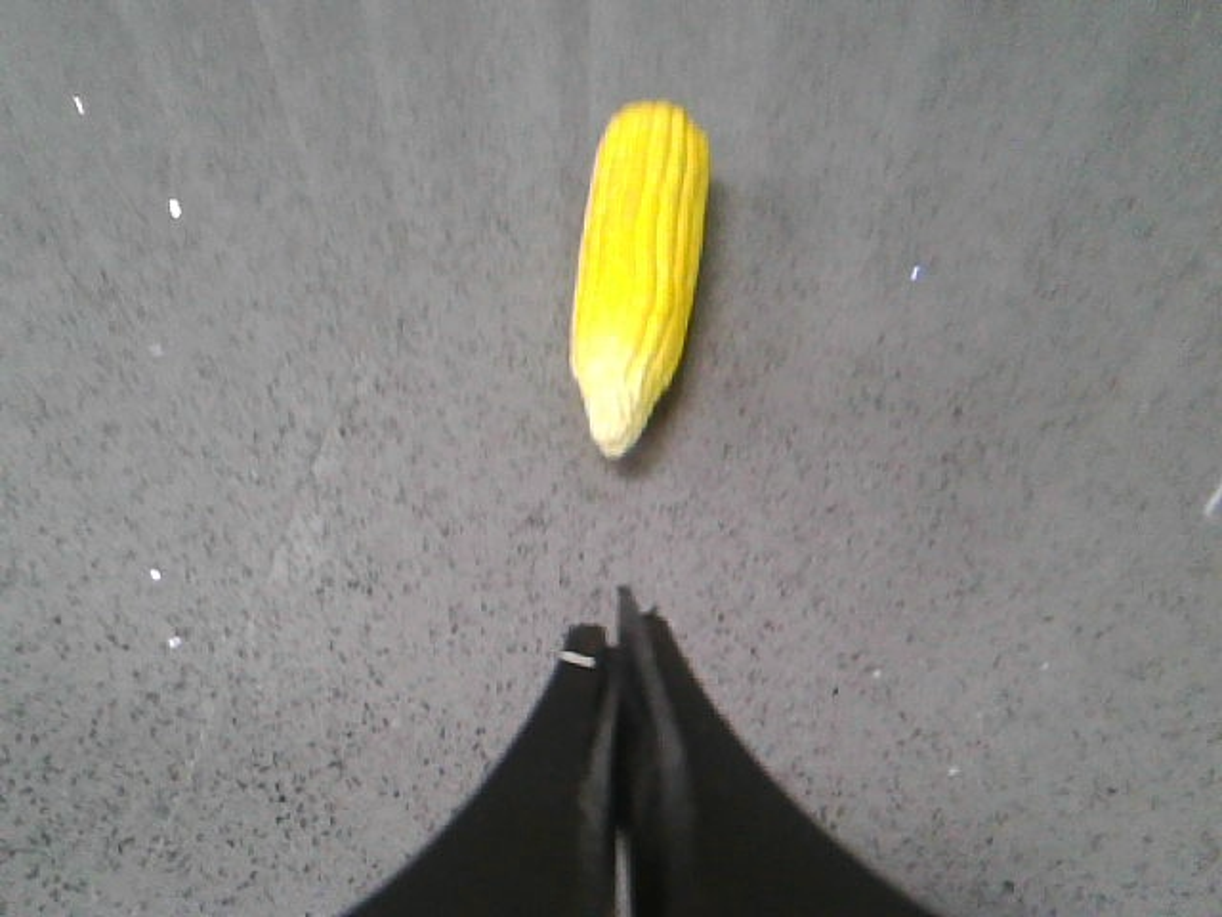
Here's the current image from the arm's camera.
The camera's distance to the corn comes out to 35.8 centimeters.
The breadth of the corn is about 4.5 centimeters.
